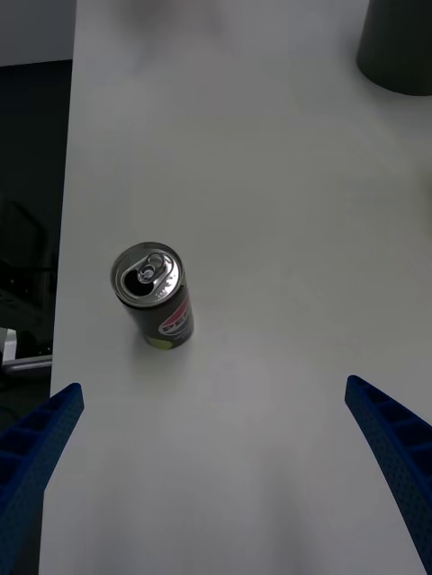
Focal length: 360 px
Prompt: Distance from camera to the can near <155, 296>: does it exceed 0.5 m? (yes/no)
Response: No

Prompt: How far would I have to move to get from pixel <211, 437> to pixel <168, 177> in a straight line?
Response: ~0.292 m

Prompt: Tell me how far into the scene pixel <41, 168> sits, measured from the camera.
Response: ~1.414 m

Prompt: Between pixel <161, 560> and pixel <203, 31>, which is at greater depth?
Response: Pixel <203, 31>

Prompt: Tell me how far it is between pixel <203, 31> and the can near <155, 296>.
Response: ~0.528 m

